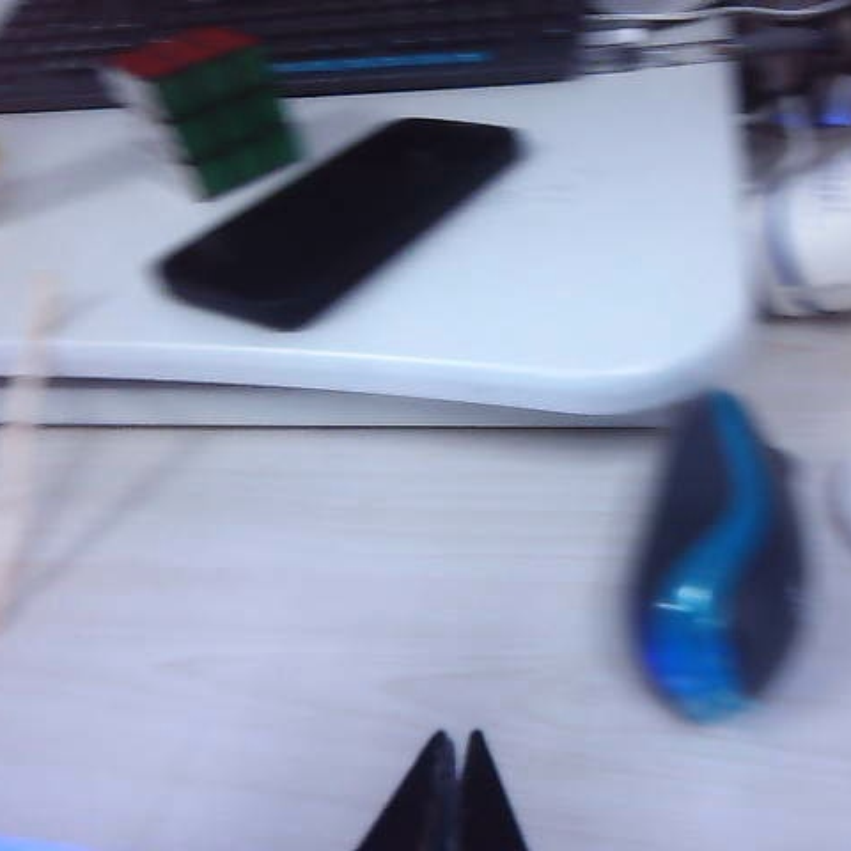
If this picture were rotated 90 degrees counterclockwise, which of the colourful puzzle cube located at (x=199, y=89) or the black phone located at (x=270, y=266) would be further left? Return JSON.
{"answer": "the colourful puzzle cube"}
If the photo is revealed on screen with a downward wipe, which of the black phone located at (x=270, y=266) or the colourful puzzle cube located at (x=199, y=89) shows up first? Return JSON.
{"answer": "the colourful puzzle cube"}
